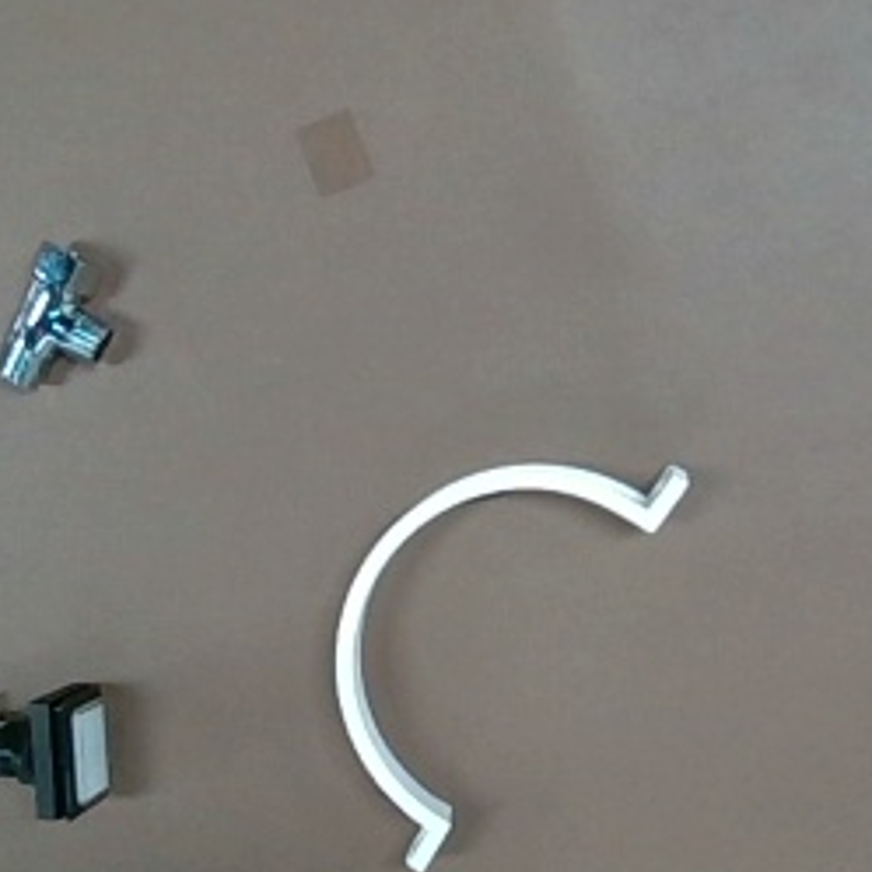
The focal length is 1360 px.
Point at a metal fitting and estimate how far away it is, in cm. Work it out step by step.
Pixel: (50, 323)
Edges: (20, 309), (108, 342)
Size in pixels = √((108 − 20)² + (342 − 309)²) = 94 px
Physical size ≈ 3.7 cm
Depth = focal length × physical size ÷ size in pixels = 1360 × 3.7 ÷ 94 = 53.5 cm
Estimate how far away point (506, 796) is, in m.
0.577
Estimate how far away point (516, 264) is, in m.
0.553
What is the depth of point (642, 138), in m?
0.547
